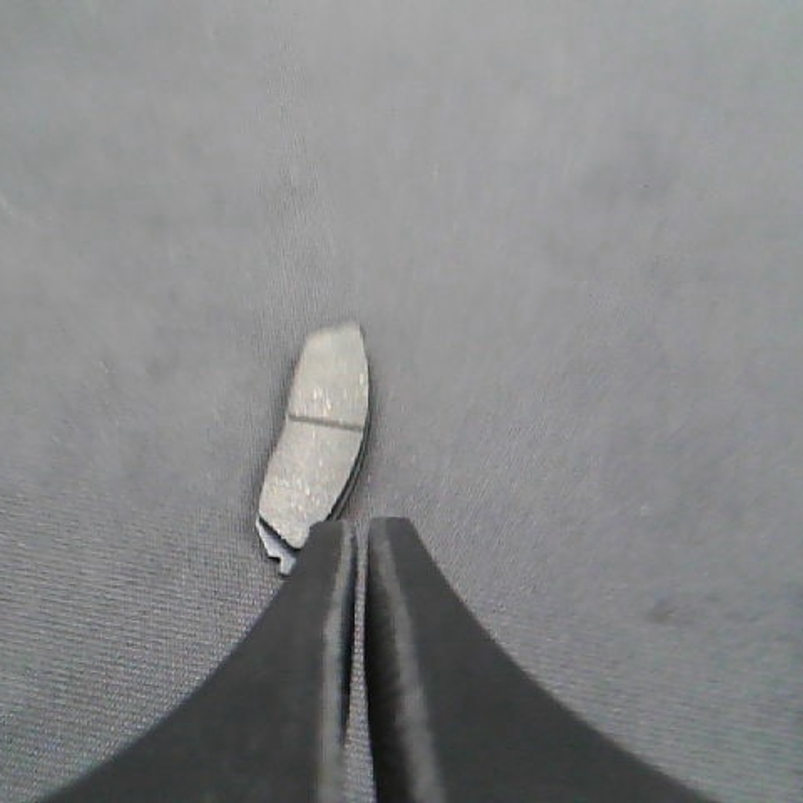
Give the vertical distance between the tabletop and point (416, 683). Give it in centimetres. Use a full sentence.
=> Measured up from the tabletop, point (416, 683) is at 23.6 cm.
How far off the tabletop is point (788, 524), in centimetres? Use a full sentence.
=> Measured up from the tabletop, point (788, 524) is at 0.0 cm.
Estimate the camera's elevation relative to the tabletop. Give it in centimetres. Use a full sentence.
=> The lens's height over the tabletop is 31.9 cm.
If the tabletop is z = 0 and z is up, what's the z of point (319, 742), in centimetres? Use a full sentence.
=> Point (319, 742) is 24.3 cm above the tabletop.
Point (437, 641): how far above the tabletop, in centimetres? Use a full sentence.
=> Relative to the tabletop, the height of point (437, 641) is 22.9 cm.
